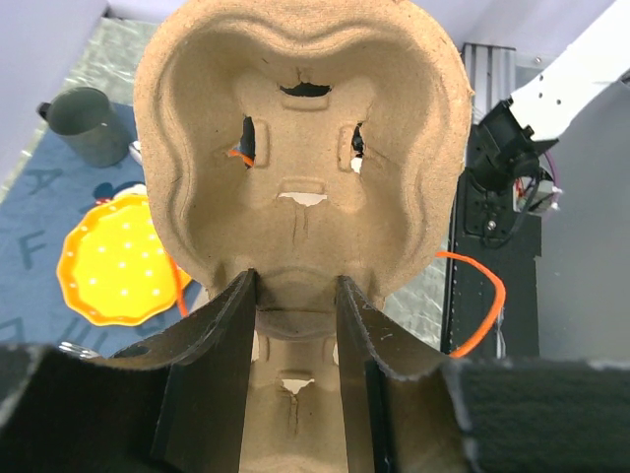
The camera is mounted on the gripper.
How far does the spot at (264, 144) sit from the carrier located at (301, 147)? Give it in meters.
0.016 metres
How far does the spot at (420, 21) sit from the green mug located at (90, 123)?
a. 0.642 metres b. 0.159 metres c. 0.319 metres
a
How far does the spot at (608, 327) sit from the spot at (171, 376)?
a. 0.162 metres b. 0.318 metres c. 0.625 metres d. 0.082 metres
c
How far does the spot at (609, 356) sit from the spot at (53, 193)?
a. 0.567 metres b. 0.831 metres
b
